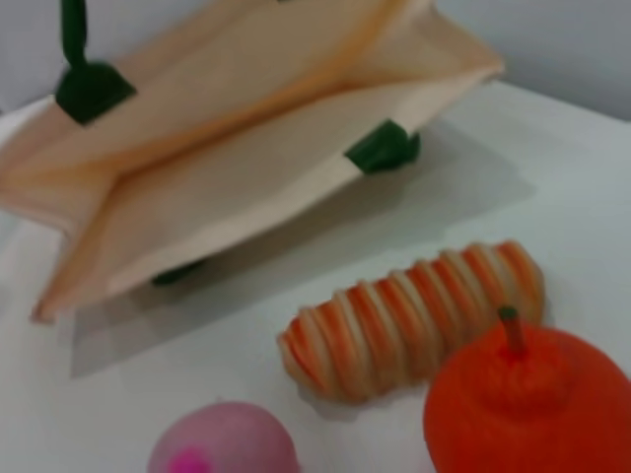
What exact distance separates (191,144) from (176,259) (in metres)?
0.13

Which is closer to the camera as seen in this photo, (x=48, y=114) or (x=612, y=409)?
(x=612, y=409)

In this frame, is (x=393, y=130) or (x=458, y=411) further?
(x=393, y=130)

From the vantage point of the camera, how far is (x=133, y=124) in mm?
422

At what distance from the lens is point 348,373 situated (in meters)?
0.28

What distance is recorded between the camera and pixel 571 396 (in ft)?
0.66

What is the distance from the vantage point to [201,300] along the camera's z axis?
0.39m

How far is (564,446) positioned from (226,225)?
245 mm

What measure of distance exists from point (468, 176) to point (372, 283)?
15.4 cm

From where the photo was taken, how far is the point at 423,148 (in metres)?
0.47

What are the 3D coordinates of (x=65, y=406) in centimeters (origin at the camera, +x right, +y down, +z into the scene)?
(-14.5, 9.5, 34.0)

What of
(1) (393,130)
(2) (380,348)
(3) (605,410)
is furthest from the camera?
(1) (393,130)

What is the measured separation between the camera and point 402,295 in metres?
0.29

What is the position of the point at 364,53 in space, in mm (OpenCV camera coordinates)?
(30, -133, 434)

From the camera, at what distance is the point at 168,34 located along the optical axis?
391 millimetres

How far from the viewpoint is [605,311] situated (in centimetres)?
30.5

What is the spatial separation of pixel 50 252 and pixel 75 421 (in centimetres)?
18.5

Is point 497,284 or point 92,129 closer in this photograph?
point 497,284

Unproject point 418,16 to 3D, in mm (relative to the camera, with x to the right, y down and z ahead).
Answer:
(64, -146, 397)

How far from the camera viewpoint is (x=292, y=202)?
38.1 centimetres

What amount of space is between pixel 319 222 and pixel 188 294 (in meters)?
0.10

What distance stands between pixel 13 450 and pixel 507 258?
0.28m

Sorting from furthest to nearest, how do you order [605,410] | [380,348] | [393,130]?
[393,130]
[380,348]
[605,410]
